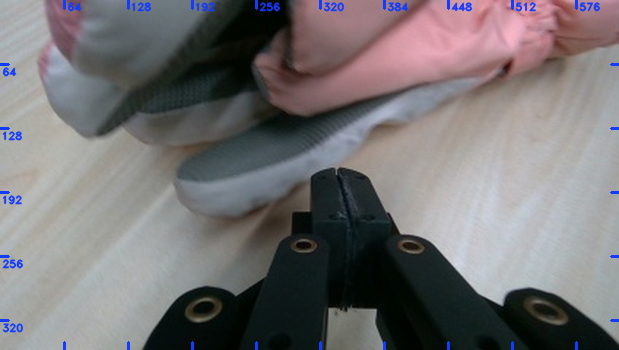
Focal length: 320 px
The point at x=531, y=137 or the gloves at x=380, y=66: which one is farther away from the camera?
the point at x=531, y=137
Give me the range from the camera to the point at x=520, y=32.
about 0.126 m
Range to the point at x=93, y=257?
about 0.116 m
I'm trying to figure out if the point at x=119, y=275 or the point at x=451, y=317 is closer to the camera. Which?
the point at x=451, y=317
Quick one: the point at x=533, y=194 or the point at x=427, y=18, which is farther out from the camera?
the point at x=533, y=194
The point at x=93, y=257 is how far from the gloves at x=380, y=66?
about 0.123 m
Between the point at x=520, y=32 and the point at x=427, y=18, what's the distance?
about 0.049 m
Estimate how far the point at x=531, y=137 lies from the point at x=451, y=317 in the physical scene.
about 0.129 m
